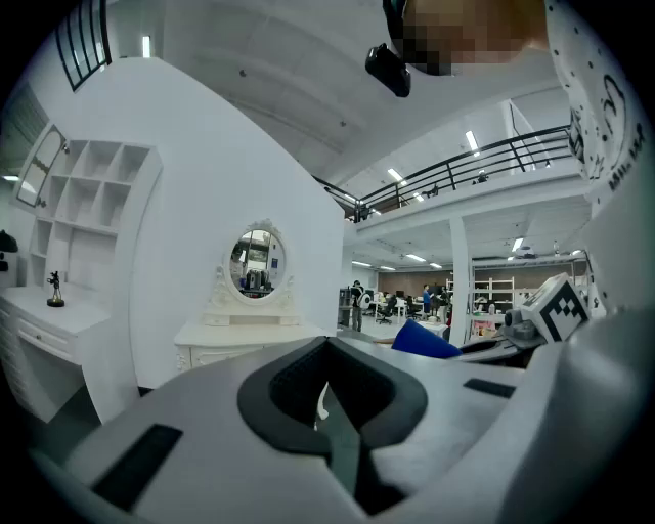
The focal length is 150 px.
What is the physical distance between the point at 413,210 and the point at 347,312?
3367mm

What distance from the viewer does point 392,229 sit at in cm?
334.3

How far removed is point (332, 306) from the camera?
64.19 inches

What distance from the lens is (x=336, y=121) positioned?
11.400 ft

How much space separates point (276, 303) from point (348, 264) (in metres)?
4.090

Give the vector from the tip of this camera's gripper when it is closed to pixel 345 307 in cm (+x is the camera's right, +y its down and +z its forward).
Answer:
(57.1, 126.4, 432.4)

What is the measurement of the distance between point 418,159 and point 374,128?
5.118 feet

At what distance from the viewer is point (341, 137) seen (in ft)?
13.345

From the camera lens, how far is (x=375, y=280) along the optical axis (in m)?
6.016

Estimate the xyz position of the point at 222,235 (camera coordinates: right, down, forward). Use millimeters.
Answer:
(-791, -207, 1058)

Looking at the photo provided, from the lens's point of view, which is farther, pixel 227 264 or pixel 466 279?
pixel 466 279

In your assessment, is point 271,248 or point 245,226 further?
point 271,248

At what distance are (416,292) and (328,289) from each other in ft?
19.886

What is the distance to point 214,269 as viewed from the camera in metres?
1.015

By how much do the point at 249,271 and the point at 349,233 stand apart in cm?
343.8

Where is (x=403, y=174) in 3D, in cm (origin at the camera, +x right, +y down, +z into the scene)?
(258.7, -293.3, 442.6)

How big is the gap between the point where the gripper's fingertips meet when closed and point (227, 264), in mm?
1201

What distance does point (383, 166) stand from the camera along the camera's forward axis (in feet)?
14.676

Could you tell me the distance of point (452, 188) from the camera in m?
2.345

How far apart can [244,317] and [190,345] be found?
444 mm

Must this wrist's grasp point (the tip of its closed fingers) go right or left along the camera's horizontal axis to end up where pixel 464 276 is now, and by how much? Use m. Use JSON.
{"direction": "right", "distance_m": 2.229}

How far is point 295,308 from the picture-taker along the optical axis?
135.4cm

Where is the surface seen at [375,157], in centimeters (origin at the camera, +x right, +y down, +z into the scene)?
(144.8, -310.4, 392.5)

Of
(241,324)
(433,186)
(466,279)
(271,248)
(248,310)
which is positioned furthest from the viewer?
(433,186)

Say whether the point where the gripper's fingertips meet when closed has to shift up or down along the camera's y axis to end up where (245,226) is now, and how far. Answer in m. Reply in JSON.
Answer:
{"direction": "up", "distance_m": 0.346}

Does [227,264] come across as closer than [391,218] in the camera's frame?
Yes

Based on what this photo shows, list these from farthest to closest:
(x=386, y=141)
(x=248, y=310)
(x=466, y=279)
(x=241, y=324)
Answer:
(x=386, y=141)
(x=466, y=279)
(x=248, y=310)
(x=241, y=324)
